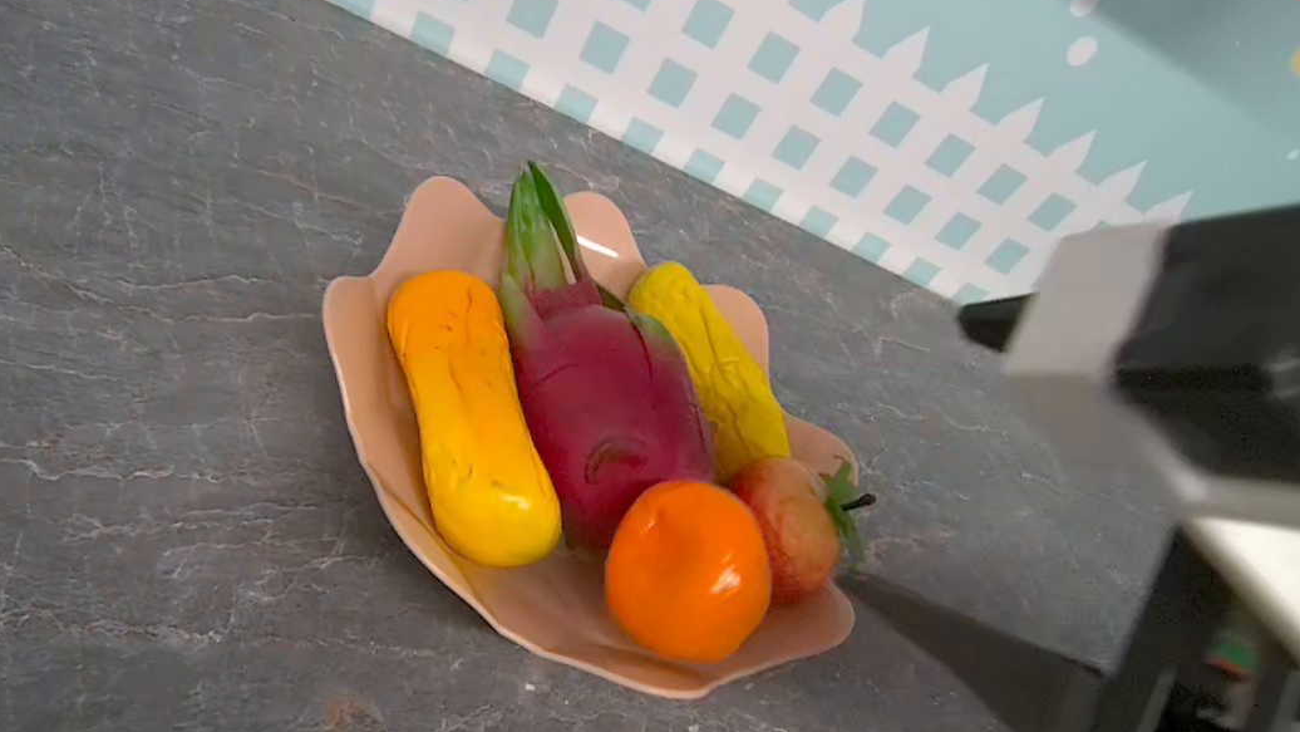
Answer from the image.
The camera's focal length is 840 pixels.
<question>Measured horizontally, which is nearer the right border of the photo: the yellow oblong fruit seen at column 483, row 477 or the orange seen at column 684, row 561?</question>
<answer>The orange</answer>
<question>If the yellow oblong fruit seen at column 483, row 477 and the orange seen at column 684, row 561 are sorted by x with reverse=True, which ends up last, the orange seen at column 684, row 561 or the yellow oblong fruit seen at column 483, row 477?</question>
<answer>The yellow oblong fruit</answer>
